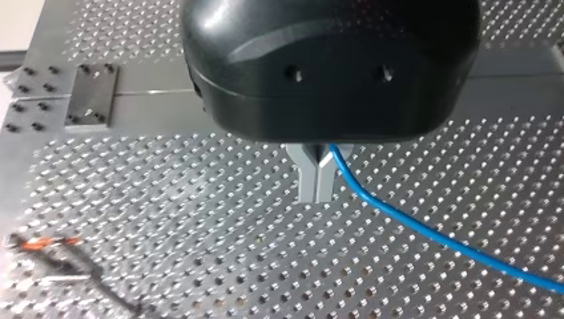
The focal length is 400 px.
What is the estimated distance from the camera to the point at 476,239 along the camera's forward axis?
40.3cm

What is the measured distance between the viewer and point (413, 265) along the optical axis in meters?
0.390

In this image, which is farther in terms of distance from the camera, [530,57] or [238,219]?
[530,57]

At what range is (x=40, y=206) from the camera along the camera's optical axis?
419 mm

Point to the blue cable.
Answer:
(411, 225)

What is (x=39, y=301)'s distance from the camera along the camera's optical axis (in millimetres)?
371

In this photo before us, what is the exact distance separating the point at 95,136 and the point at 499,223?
17.68 inches

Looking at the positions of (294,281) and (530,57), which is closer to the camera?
(294,281)

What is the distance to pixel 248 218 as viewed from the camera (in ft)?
1.356

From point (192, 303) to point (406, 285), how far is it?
0.655ft

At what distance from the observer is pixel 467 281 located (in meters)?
0.382

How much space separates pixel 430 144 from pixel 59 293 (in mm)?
410

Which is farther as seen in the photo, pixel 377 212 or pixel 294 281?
pixel 377 212

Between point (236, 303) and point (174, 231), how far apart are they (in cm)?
9.6

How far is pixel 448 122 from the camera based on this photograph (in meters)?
0.479

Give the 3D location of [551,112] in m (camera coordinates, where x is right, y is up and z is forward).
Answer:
(0.318, 0.072, 0.487)

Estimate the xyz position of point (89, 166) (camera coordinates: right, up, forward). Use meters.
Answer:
(-0.216, 0.006, 0.446)

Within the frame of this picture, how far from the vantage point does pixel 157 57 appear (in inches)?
20.80
